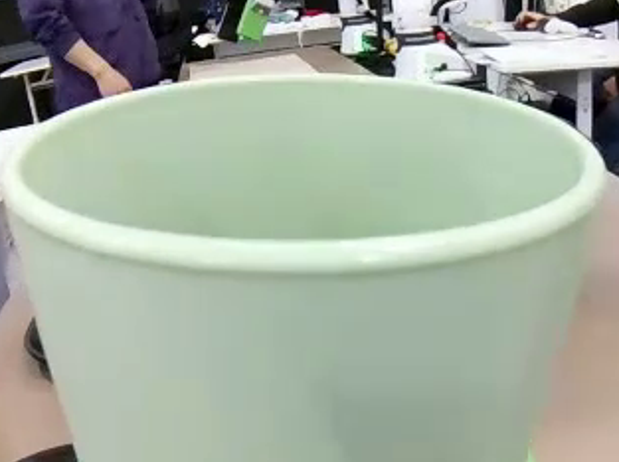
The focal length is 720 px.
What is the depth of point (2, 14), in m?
4.125
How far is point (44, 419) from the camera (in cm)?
41.4
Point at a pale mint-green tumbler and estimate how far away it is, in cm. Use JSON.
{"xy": [303, 283], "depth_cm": 6.5}
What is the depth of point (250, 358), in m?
0.069
